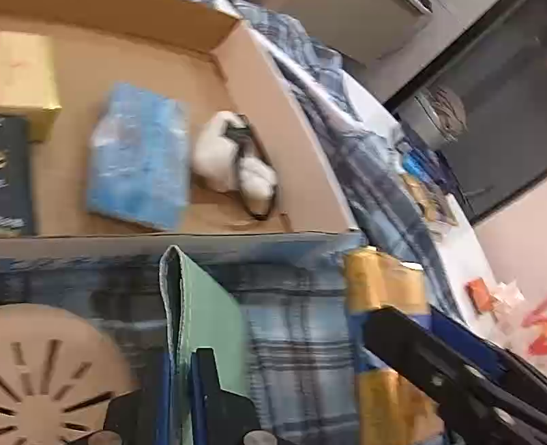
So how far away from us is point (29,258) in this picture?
11.7cm
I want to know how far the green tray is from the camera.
I don't see any green tray in this image.
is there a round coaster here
yes
